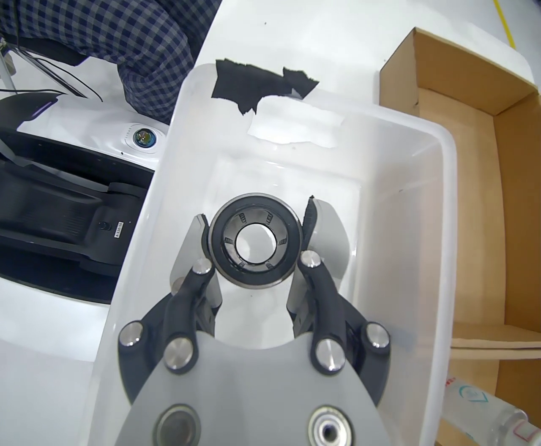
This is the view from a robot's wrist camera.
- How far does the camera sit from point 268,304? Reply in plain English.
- Point 268,304 is at a depth of 198 mm.
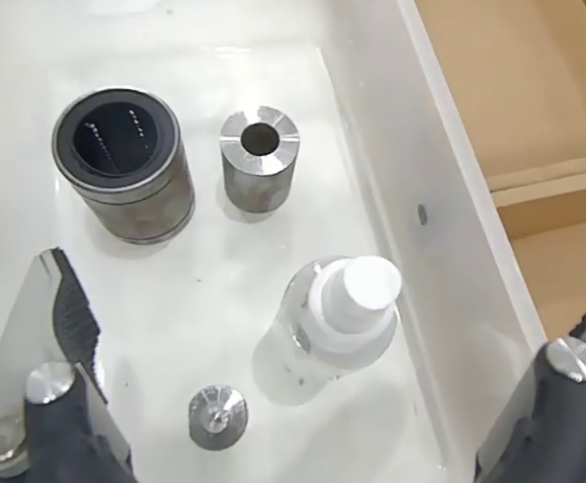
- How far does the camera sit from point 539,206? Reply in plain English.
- Point 539,206 is at a depth of 219 mm.
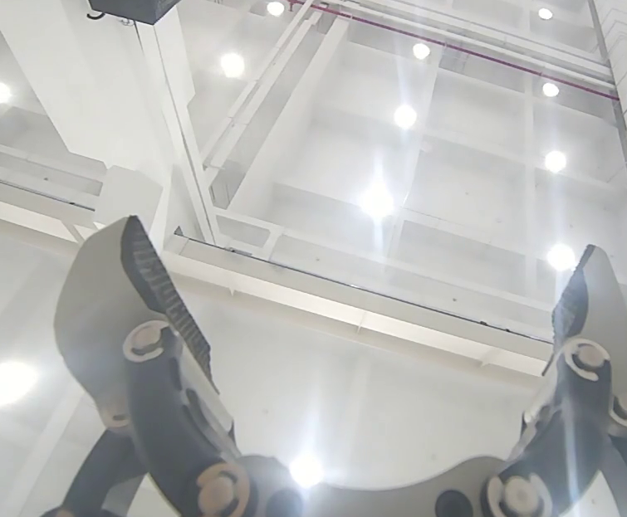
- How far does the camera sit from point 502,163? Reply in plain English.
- Point 502,163 is at a depth of 3712 mm.
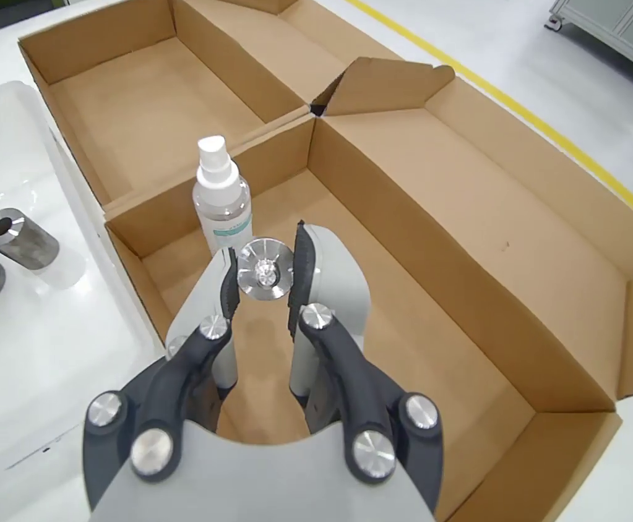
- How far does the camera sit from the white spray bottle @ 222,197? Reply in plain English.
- The white spray bottle @ 222,197 is at a depth of 179 mm.
